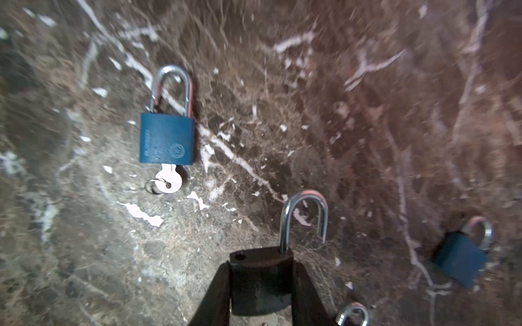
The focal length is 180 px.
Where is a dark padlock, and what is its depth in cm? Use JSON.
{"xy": [167, 130], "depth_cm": 13.5}
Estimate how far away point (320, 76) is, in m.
0.165
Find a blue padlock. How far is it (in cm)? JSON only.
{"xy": [459, 257], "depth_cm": 18.5}
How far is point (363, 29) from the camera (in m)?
0.169
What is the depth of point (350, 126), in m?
0.173
